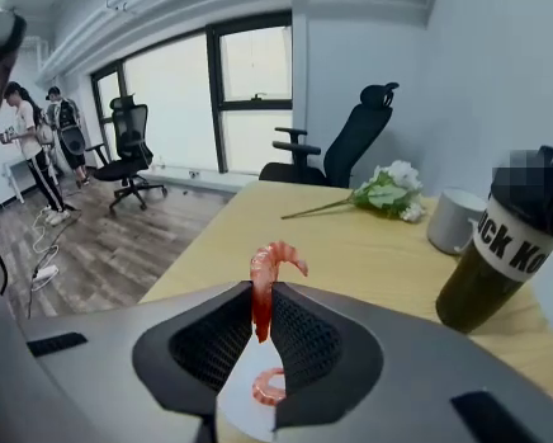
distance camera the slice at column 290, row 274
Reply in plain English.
I don't see the slice anywhere in the frame.
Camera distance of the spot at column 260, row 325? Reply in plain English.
The spot at column 260, row 325 sits about 0.11 m away.
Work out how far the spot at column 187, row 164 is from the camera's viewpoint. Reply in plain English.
2.43 m or so.
